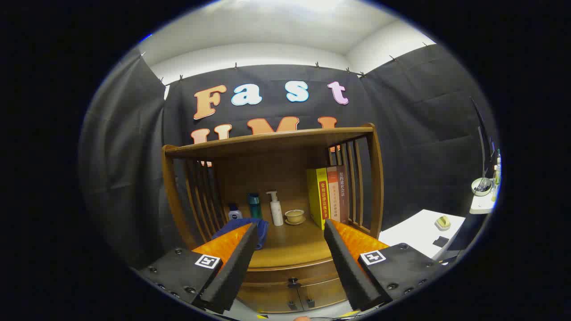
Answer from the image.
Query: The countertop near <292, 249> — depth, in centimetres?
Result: Maybe 43.4 cm.
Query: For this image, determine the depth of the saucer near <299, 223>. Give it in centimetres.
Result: Maybe 63.8 cm.
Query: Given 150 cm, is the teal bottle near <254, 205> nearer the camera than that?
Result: yes
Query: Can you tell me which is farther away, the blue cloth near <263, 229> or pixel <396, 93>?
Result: Farther: pixel <396, 93>
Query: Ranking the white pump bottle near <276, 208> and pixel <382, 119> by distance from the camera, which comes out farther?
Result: Pixel <382, 119> is the farther one.
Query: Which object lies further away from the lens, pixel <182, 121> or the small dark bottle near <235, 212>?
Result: Pixel <182, 121> is farther.
